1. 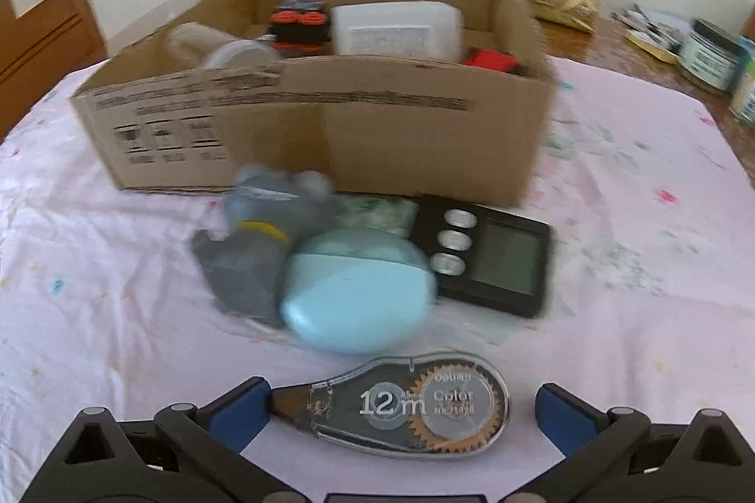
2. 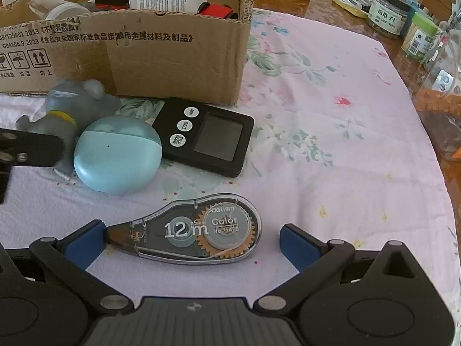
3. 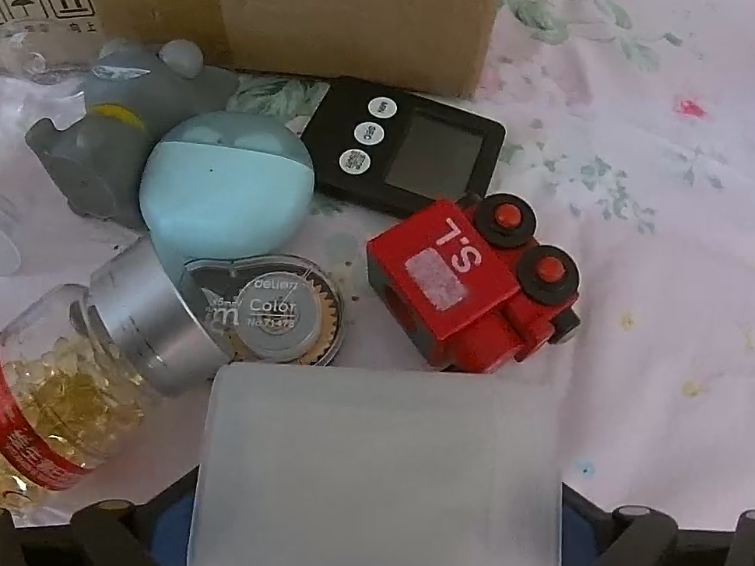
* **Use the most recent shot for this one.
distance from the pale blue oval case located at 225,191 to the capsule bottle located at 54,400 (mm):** 82
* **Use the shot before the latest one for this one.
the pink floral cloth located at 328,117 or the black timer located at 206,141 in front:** black timer
